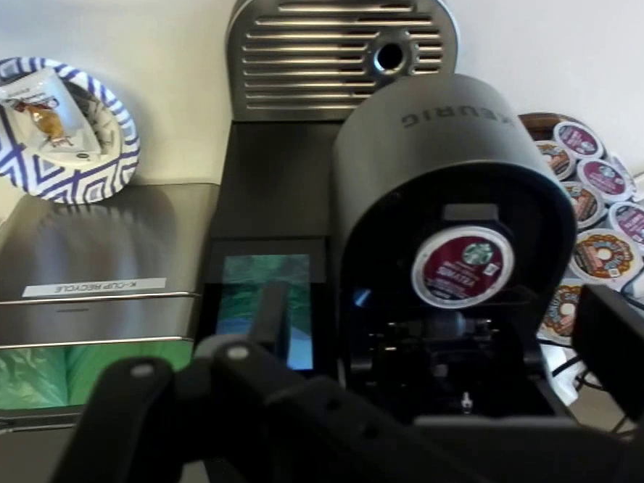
**The patterned bowl located at (120, 120) needs to end up where the coffee machine located at (276, 175) is; how far left/right, up/down and forward/back should it go by the camera's axes? Use centimetres. Count right and up and forward as positive.**
+14.8, -5.8, -5.9

**Camera directions only: what left/right, up/down and forward/back move takes the coffee machine located at (276, 175) to the white-rimmed pod located at (464, 267)? Use centimetres. Count right and up and forward as positive.**
+10.9, -6.8, -16.5

**Does the white-rimmed pod have a width below 11cm?**
yep

**If the bin located at (102, 255) were picked up and set down at the white-rimmed pod, which way would it have moved across the image: left or right?**
right

**which way does the bin located at (102, 255) move in the image to get to the patterned bowl located at (120, 120), up or down?**
up

**To be at the white-rimmed pod, must the bin located at (102, 255) go farther from the camera or closer to it?**
closer

